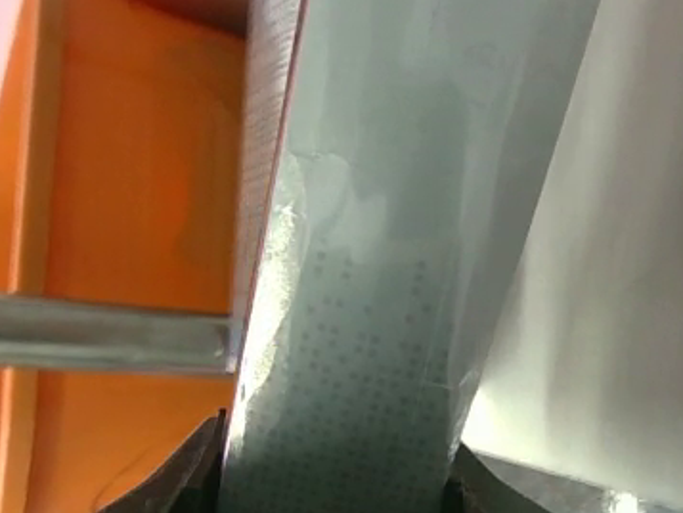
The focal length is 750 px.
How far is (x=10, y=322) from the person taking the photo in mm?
236

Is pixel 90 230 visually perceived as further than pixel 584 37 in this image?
Yes

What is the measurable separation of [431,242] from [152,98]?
0.247 metres

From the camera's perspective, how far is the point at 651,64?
0.161 metres

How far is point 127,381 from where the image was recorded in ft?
0.978

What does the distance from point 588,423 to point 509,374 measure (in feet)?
0.092

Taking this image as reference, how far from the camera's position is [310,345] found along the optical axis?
0.358ft

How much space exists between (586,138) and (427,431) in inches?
3.67

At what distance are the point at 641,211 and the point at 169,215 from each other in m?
0.206

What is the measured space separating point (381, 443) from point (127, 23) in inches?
10.86

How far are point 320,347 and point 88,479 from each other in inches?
8.90

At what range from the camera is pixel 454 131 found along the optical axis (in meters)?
0.105

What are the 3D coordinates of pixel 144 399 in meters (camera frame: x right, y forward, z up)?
(-0.081, 0.303, -0.059)

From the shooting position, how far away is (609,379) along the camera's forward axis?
0.523 ft

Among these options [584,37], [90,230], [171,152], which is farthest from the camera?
[171,152]

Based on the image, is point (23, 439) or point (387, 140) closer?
point (387, 140)

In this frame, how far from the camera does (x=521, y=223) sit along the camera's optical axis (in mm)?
107

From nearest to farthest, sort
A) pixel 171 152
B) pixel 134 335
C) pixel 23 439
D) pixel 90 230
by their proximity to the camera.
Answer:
pixel 134 335, pixel 23 439, pixel 90 230, pixel 171 152

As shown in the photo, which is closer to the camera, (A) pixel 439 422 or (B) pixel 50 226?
(A) pixel 439 422

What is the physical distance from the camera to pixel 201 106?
1.110 ft

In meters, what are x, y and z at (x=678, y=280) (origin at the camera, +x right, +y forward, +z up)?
(0.067, 0.148, -0.005)

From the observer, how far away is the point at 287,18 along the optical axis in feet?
0.803

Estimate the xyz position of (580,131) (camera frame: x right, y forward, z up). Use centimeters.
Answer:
(5.5, 17.6, 2.9)
